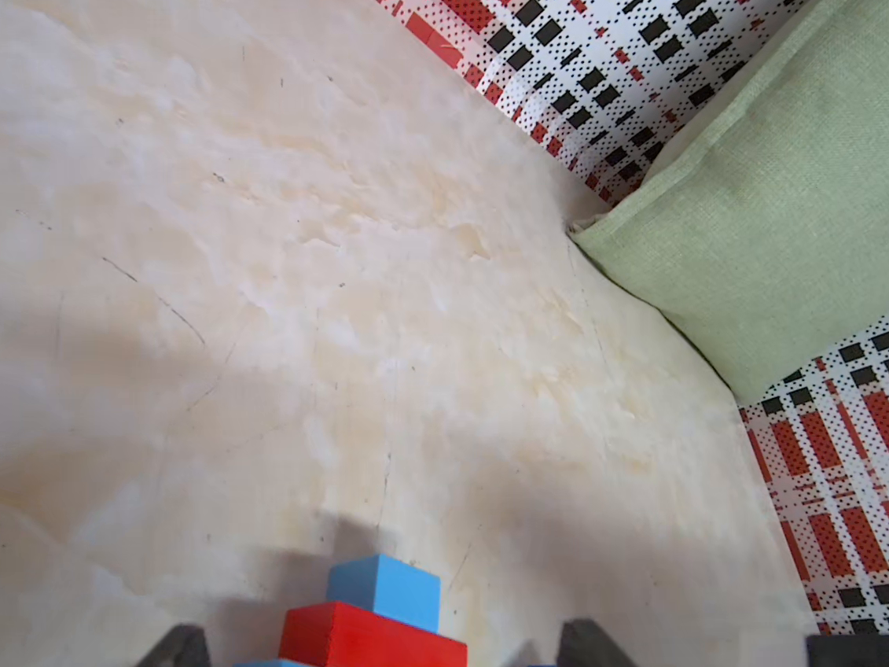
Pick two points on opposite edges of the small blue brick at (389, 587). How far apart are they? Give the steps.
Physical span ≈ 4.3 cm
Edge pixels: (332, 569), (440, 604)
Span in the image = √((440 − 332)² + (604 − 569)²) = 114 px
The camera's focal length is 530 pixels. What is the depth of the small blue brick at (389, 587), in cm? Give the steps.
Distance = focal length × physical span / span in the image = 530 × 4.3 / 114 = 20.0 cm
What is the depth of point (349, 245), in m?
0.298
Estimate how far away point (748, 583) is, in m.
0.487
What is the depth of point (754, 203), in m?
0.453
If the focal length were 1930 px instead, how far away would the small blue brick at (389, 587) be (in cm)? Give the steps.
Distance = focal length × physical span / span in the image = 1930 × 4.3 / 114 = 72.8 cm
